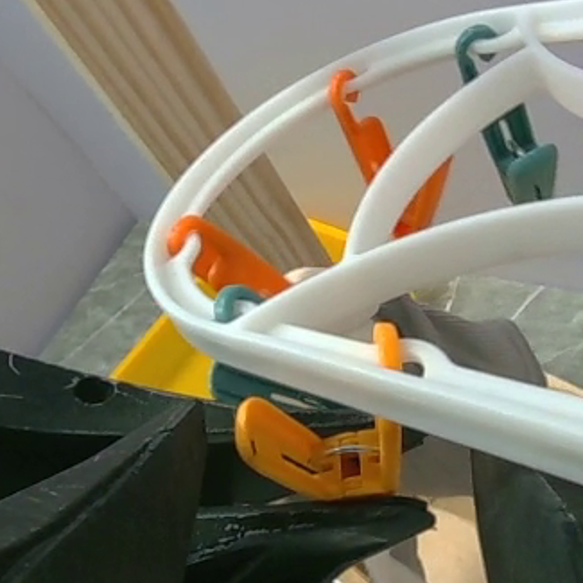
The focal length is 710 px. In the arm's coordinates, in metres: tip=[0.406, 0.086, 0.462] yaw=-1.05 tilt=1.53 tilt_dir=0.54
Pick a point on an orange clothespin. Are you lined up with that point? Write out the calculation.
Orange clothespin: pixel (348, 463)
Where the gripper would land if lowered vertically: (334, 418)
Error right in the picture ≈ -0.007 m
Error up in the picture ≈ 0.000 m
Picture right, in the arm's axes = (cos(yaw), sin(yaw)) = (cos(-1.05), sin(-1.05)) = (0.498, -0.867)
Picture up, in the arm's axes = (-sin(yaw), cos(yaw)) = (0.867, 0.498)
Move = error right * picture right + error up * picture up = -0.007 * (0.498, -0.867) + 0.000 * (0.867, 0.498) = (-0.003, 0.006) m
Goal = tip + move = (0.406, 0.086) + (-0.003, 0.006) = (0.403, 0.092) m
Distance to move = sqrt((-0.003)^2 + 0.006^2) = 0.007 m
Lined up (within 0.02 m)? 0.007 < 0.02, so yes
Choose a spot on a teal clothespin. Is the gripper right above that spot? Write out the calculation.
Teal clothespin: pixel (232, 386)
Where the gripper would land if lowered vertically: (334, 418)
Error right in the picture ≈ -0.027 m
Error up in the picture ≈ 0.015 m
Picture right, in the arm's axes = (cos(yaw), sin(yaw)) = (cos(-1.05), sin(-1.05)) = (0.498, -0.867)
Picture up, in the arm's axes = (-sin(yaw), cos(yaw)) = (0.867, 0.498)
Move = error right * picture right + error up * picture up = -0.027 * (0.498, -0.867) + 0.015 * (0.867, 0.498) = (0.000, 0.031) m
Goal = tip + move = (0.406, 0.086) + (0.000, 0.031) = (0.406, 0.117) m
Distance to move = sqrt(0.000^2 + 0.031^2) = 0.031 m
Lined up (within 0.02 m)? 0.031 >= 0.02, so no
